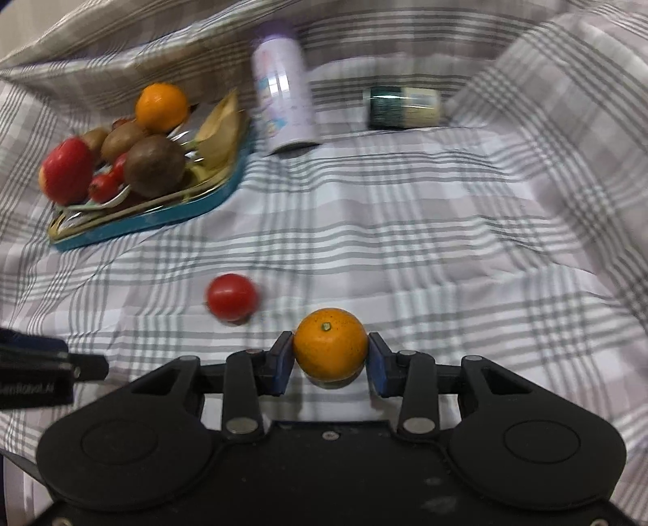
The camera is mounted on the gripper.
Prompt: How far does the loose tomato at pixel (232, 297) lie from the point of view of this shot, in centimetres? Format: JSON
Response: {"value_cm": 18.4}

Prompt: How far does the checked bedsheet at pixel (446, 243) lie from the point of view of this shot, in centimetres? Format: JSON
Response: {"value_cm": 22.3}

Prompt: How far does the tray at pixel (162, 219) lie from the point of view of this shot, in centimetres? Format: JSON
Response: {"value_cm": 26.6}

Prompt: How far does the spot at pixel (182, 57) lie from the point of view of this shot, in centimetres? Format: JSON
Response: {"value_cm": 29.4}

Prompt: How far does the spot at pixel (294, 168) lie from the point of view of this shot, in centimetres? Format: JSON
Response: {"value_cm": 30.9}

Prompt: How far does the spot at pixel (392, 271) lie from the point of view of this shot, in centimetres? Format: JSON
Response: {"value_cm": 21.2}

